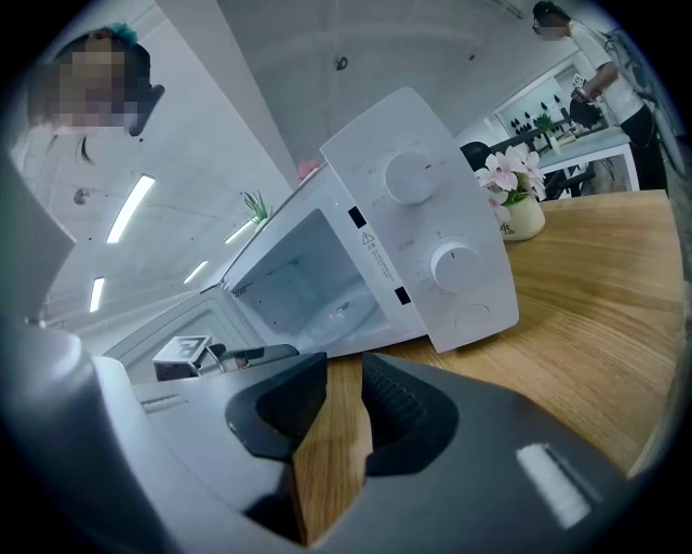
Depth comparison of point (x=230, y=199) and point (x=462, y=281): the farther is point (x=230, y=199).
The difference in camera distance, point (x=346, y=264) minus point (x=418, y=221), is 36.7 cm.
Looking at point (x=351, y=423) and point (x=478, y=246), the camera sits closer to point (x=478, y=246).
The z-distance from the camera to point (x=426, y=227) is 11.7 cm.
Between point (x=418, y=221) and point (x=351, y=423), the distance is 21.7 cm.
